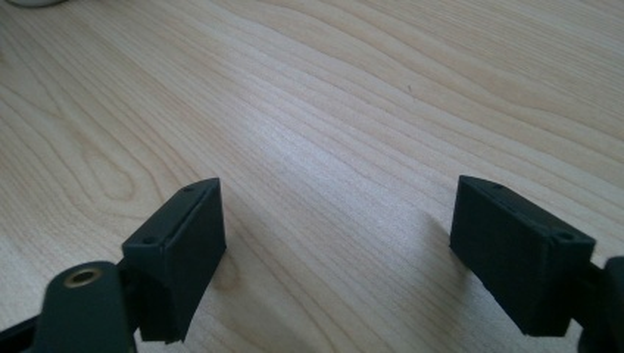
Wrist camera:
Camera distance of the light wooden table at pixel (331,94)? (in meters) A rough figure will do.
That's 0.13 m.

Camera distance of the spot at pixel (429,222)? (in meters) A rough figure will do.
That's 0.11 m.

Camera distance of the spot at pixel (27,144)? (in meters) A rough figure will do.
That's 0.12 m.

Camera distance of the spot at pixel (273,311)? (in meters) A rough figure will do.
That's 0.09 m.

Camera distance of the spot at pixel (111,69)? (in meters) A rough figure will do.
That's 0.14 m.

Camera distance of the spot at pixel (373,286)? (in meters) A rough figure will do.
That's 0.10 m.

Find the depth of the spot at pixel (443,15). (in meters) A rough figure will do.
The spot at pixel (443,15) sits about 0.16 m away.

